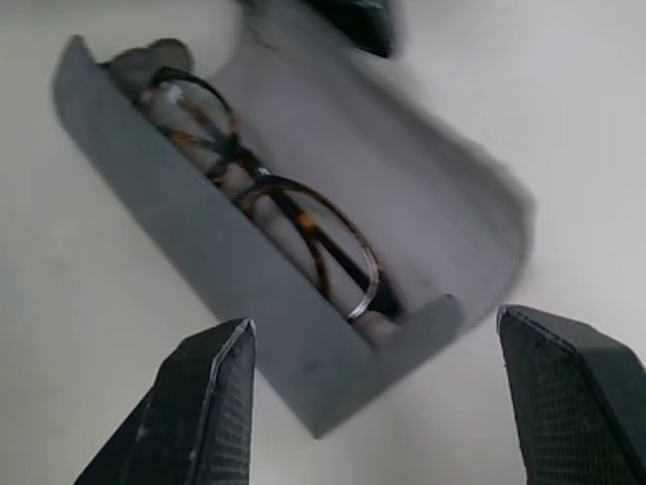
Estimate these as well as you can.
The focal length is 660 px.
Q: Please identify which of the point at 112,236 and the point at 196,440 is nearest the camera.
a) the point at 196,440 b) the point at 112,236
A: a
Q: If I drew a straight line from the point at 195,445 to the point at 346,384, how long would it be?
a) 2.9 inches b) 1.3 inches c) 1.9 inches d) 4.4 inches
A: d
Q: Checking: how far is the point at 168,72 from the point at 226,359?
a) 7.4 inches b) 15.2 inches c) 3.7 inches
A: a
Q: Give me the depth of the point at 168,72.
a) 9.7 inches b) 15.7 inches
A: a
Q: From where this photo was taken, how far away is the point at 346,384?
a) 11.3 inches b) 2.5 inches c) 6.8 inches d) 4.1 inches
A: c
Q: What is the distance between the camera and the point at 226,359?
a) 1.5 inches b) 3.2 inches c) 6.8 inches d) 0.7 inches
A: b
